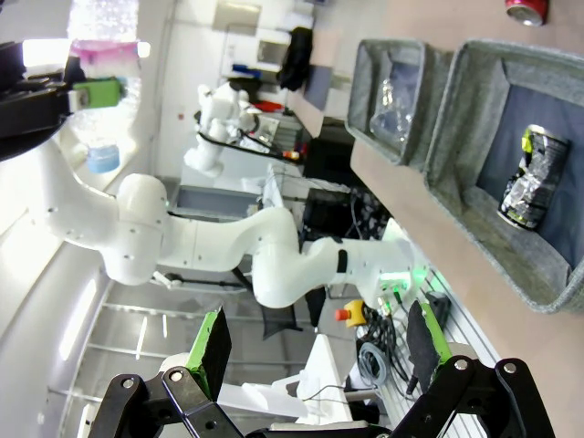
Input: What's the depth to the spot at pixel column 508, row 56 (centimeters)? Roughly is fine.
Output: Estimated at 32 cm.
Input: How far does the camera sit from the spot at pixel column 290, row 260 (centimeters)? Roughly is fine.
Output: Approximately 71 cm.
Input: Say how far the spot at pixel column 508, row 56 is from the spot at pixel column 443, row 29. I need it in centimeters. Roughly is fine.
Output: They're about 23 cm apart.
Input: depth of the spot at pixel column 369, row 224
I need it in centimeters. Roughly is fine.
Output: Somewhere near 272 cm.
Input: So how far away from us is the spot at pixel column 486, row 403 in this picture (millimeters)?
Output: About 79 mm.
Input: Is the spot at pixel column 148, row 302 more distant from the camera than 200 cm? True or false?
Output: true
